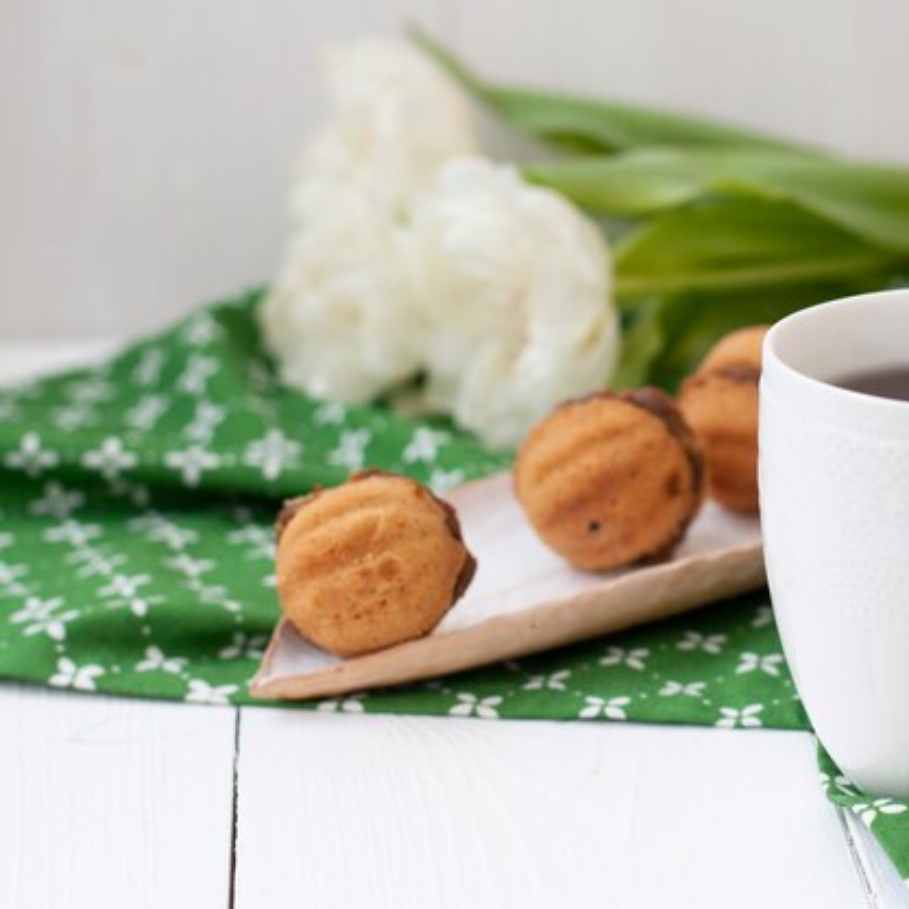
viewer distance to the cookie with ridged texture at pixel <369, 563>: 559 mm
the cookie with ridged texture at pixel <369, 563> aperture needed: 42 mm
